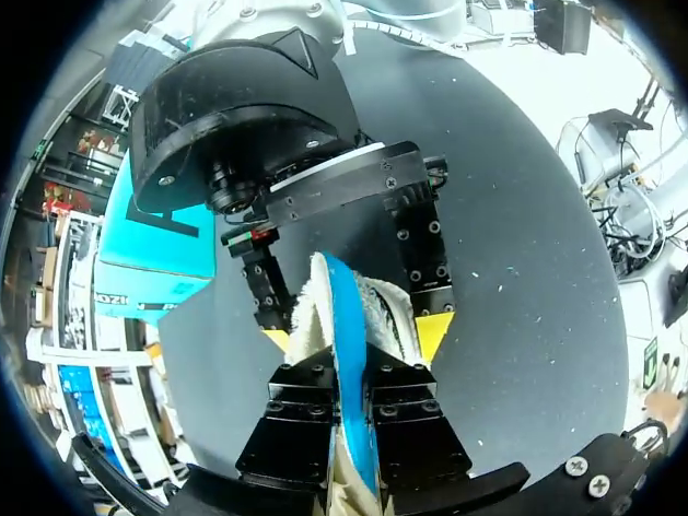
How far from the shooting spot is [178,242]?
218 mm

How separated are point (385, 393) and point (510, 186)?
0.489 feet

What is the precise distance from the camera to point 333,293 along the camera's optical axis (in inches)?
3.79

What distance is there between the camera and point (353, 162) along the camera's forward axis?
0.087 metres

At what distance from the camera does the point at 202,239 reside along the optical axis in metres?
0.251

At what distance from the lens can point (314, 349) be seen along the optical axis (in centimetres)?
12.3

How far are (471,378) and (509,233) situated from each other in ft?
0.318

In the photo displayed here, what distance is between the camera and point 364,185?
0.292ft

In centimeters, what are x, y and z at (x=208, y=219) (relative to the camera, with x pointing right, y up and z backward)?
(-18.0, 5.2, -26.7)

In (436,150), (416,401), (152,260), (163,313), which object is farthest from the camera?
(163,313)

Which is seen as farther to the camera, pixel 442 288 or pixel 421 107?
pixel 421 107

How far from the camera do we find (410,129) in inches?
6.52

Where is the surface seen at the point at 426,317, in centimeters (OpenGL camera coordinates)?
(3.8, -2.8, -10.1)

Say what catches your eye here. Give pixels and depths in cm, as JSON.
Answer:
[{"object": "insole", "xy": [342, 295], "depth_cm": 9.7}]

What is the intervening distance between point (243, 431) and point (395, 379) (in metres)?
0.255

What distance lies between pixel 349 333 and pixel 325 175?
2.60 inches

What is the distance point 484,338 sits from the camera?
119mm

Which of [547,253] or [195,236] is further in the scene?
[195,236]
